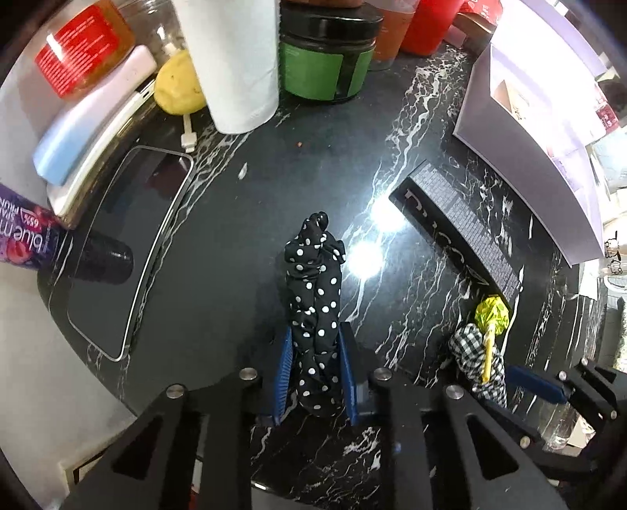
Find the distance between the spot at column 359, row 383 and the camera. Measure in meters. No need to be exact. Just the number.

0.07

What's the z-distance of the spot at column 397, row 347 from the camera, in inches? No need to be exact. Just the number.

5

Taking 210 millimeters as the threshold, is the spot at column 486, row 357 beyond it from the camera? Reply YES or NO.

NO

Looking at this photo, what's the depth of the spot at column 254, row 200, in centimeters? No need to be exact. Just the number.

14

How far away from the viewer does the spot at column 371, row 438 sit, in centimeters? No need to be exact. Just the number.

12

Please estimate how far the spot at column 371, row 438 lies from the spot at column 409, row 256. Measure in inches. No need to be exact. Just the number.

5

